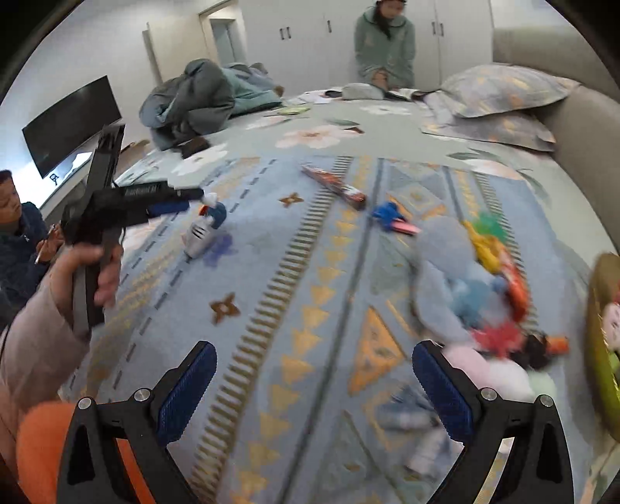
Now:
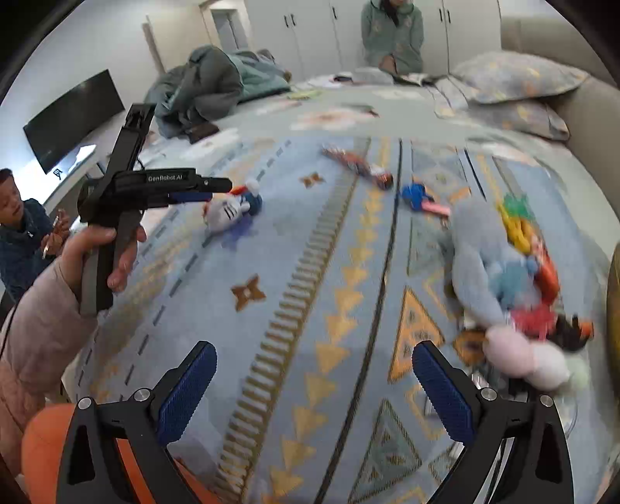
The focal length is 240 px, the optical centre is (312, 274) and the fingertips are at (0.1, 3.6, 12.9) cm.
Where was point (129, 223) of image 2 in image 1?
[110, 242]
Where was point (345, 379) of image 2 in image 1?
[307, 390]
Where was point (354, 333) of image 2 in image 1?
[317, 348]
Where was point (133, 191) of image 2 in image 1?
[113, 207]
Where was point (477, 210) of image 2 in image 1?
[443, 231]
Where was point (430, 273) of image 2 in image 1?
[395, 292]
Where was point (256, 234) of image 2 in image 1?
[235, 252]
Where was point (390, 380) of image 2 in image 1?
[349, 393]
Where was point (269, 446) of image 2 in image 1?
[239, 448]
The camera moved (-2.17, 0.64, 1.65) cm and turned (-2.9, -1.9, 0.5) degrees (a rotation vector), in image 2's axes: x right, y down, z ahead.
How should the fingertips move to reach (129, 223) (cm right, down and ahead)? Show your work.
In image 1: (110, 242)
Lens distortion: too large to triangulate
Depth ≈ 18.9 cm
Right of the camera ≈ -18.9 cm
Down from the camera ≈ -5.3 cm
From the fingertips = (right, down, depth) - fingertips = (-18.9, -5.3, 18.9) - (0.1, 3.6, 12.9) = (-19.0, -8.9, 6.0) cm
Would the fingertips close on that exact spot? no
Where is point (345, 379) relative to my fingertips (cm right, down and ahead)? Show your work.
In image 1: (307, 390)
Lens distortion: too large to triangulate
Depth ≈ 16.6 cm
Right of the camera ≈ 2.4 cm
Down from the camera ≈ 7.9 cm
From the fingertips = (right, down, depth) - fingertips = (2.4, 7.9, 16.6) - (0.1, 3.6, 12.9) = (2.3, 4.3, 3.7) cm
Would the fingertips close on that exact spot? no
